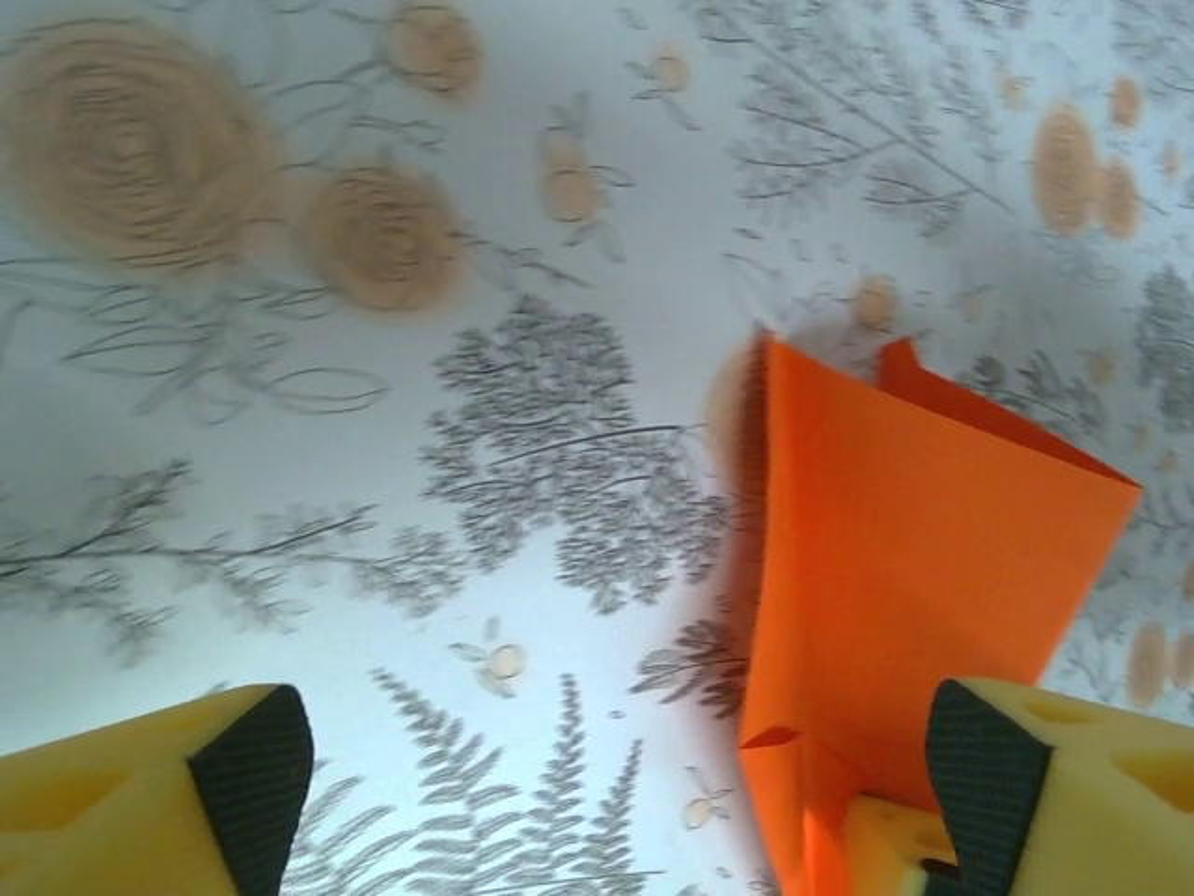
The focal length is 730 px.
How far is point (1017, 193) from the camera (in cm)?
25.0
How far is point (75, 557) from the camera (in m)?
0.116
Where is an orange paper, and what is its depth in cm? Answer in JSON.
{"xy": [943, 532], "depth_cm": 17.7}
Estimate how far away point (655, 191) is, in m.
0.171
